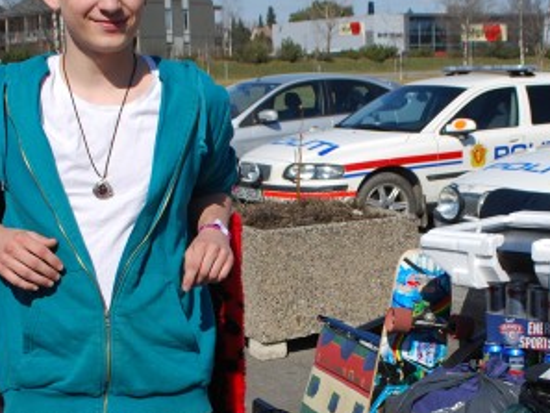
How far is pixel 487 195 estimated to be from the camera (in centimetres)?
791

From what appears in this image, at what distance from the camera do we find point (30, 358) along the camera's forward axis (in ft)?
7.80

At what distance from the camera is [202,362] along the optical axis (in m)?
2.44

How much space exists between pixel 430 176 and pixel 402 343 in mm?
7150

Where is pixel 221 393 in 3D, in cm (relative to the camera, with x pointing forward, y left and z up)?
(295, 15, -51)

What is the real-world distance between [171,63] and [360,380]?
1.97m

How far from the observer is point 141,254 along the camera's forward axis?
2387mm

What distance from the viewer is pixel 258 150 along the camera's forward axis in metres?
11.6

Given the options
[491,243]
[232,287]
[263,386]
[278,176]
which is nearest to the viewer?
[232,287]

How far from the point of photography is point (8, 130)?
2.42m

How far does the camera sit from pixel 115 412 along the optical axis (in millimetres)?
2352

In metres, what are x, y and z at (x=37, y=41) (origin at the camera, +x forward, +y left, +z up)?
(56.58, 12.15, 8.46)

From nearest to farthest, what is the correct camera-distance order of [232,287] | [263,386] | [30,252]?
1. [30,252]
2. [232,287]
3. [263,386]

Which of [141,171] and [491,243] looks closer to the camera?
[141,171]

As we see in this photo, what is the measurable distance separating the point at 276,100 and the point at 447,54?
60.5 metres

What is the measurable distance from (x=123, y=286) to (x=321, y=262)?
423 centimetres

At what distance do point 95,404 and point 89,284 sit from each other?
263mm

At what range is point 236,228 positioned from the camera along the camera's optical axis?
2.87 meters

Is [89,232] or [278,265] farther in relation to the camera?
[278,265]

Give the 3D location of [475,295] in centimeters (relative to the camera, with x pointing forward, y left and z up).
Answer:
(704, -132, -59)

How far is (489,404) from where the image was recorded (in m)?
3.30

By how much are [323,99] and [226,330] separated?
11.4 m

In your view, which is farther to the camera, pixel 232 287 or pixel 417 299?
pixel 417 299
